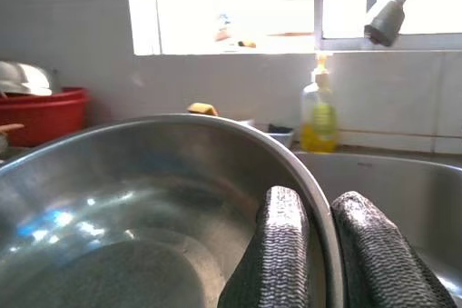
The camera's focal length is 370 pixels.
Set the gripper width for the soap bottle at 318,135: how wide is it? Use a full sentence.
The soap bottle at 318,135 is roughly 6cm across.

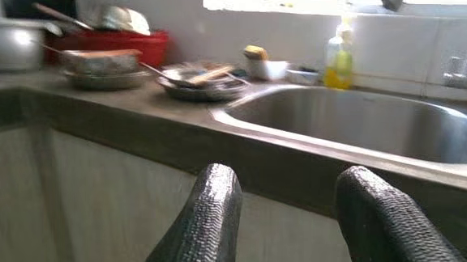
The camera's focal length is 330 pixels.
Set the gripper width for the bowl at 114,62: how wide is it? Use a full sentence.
The bowl at 114,62 is roughly 5cm across.

